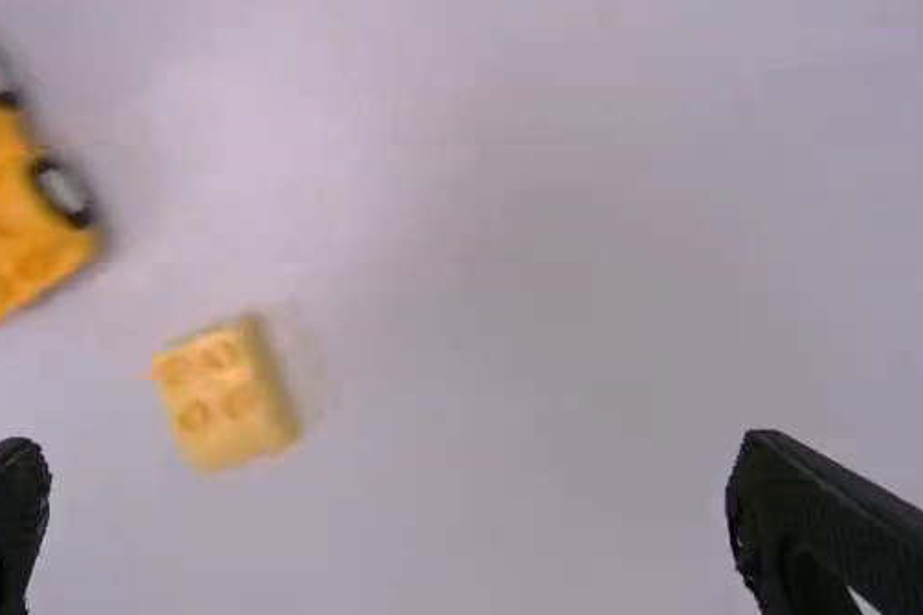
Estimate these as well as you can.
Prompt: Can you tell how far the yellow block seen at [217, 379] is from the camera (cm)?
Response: ~23.3 centimetres

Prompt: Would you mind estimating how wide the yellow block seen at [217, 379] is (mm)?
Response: ~38 millimetres

